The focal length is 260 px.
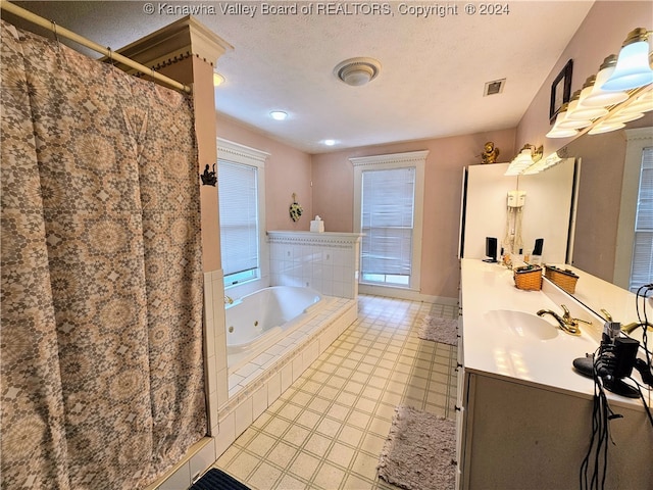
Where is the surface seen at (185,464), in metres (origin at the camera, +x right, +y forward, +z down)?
(-0.68, 1.25, 1.06)

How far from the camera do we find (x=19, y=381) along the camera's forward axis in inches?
30.6

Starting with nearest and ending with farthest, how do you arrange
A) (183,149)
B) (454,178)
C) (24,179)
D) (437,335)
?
(24,179) < (183,149) < (437,335) < (454,178)

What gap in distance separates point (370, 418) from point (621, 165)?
182cm

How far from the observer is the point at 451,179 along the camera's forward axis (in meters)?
3.61

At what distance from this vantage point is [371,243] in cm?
422

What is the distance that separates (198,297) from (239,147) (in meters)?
2.24

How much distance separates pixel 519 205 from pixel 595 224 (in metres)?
1.72

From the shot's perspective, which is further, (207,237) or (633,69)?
(207,237)

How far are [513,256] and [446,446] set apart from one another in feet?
6.05

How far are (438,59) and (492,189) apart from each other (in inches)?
67.3

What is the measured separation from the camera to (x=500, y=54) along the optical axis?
1715 mm

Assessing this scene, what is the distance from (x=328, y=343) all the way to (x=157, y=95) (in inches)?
90.5

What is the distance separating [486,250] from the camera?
9.70ft

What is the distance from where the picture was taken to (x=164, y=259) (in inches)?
45.8

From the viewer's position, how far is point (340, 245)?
10.5 ft

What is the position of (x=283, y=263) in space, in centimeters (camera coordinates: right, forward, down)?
(-60, 361, 26)

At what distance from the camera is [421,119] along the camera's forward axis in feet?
9.53

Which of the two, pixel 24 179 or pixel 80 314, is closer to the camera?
pixel 24 179

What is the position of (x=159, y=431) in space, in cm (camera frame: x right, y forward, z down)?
(-77, 119, 86)

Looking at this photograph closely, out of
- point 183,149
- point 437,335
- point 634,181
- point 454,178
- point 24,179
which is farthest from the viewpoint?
point 454,178

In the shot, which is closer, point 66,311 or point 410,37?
point 66,311

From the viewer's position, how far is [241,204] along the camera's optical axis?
3.17 metres
